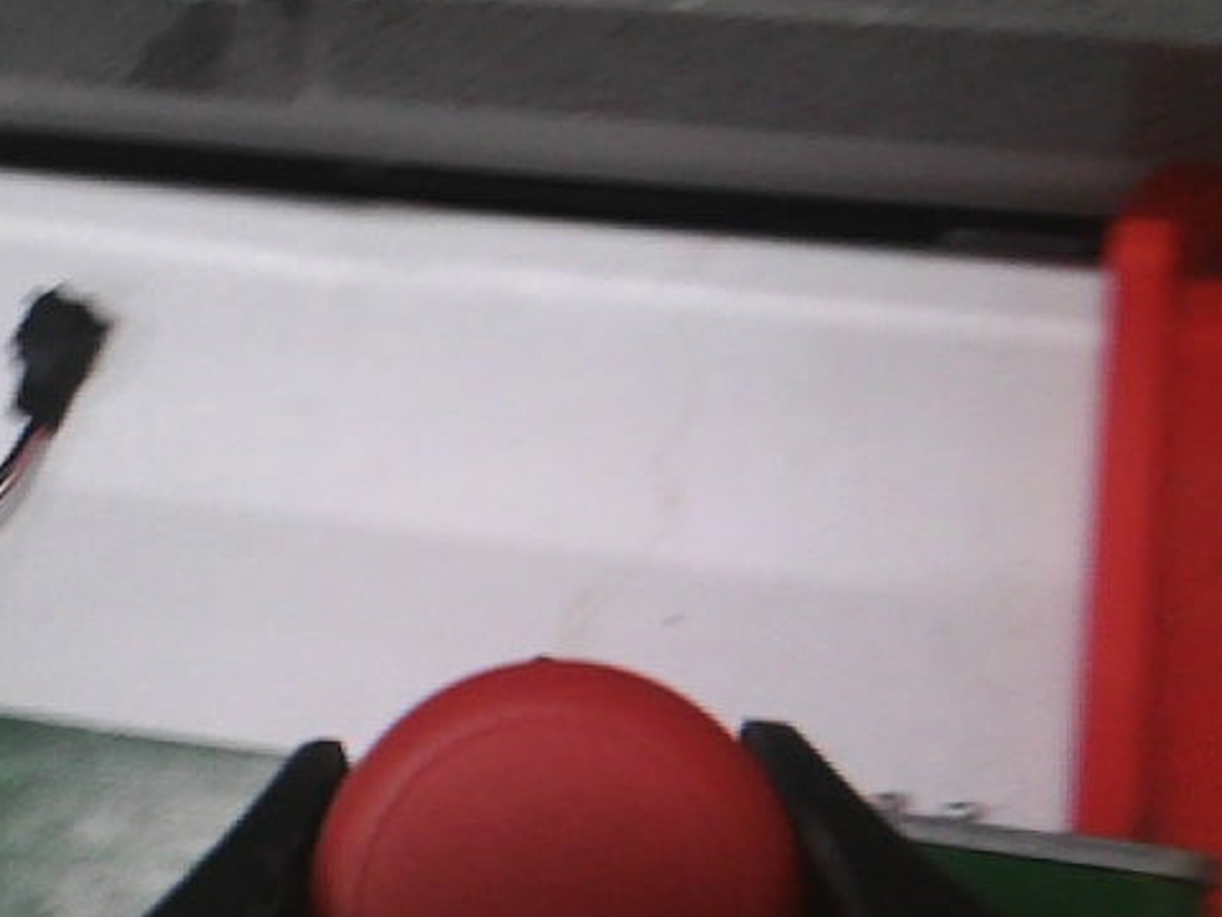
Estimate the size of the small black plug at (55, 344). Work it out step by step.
Physical size: about 3.7 cm
Edge pixels: (21, 411), (79, 301)
Apparent size = sqrt((79 - 21)^2 + (411 - 301)^2) = 124 px
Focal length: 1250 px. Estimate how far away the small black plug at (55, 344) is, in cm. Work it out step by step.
Depth = focal length * physical size / apparent size = 1250 * 3.7 / 124 = 37.3 cm
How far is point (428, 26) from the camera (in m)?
0.30
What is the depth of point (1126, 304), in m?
0.32
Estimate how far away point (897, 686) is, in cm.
31.3
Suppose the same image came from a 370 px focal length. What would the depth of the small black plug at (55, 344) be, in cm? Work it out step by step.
Depth = focal length * physical size / apparent size = 370 * 3.7 / 124 = 11.0 cm
